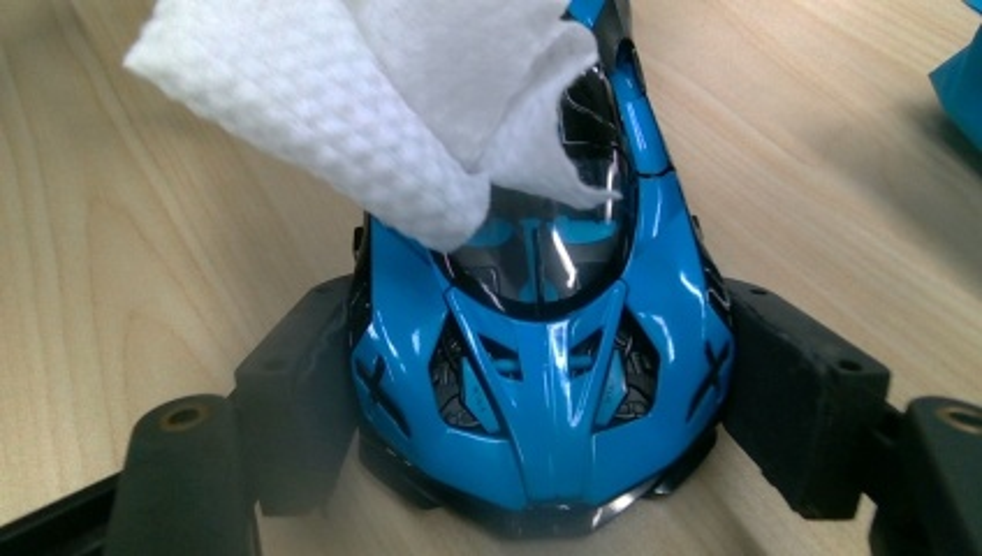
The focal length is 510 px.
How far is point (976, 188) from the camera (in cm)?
13.0
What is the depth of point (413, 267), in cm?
7.7
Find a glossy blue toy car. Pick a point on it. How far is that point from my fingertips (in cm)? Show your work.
Where the fingertips would meet: at (530, 306), depth ≈ 11.2 cm
Glossy blue toy car: at (543, 339), depth ≈ 7.2 cm
Ahead = object depth - fingertip depth = 7.2 - 11.2 = -4.0 cm
Right of the fingertips ≈ -0.1 cm
Down from the fingertips ≈ 0.2 cm
Straight-line distance = √(ahead² + right² + down²) = √((-4.0)² + (-0.1)² + 0.2²) = 4.0 cm
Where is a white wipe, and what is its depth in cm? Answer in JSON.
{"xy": [330, 91], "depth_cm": 5.7}
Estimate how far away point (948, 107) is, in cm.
13.0
